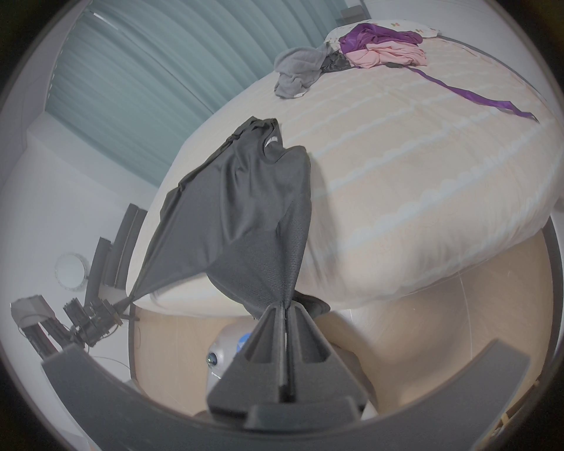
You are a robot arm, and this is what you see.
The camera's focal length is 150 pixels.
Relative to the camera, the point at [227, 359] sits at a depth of 0.316 m.
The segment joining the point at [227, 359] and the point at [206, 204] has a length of 0.409 m.
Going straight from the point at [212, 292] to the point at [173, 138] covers 2.080 m.
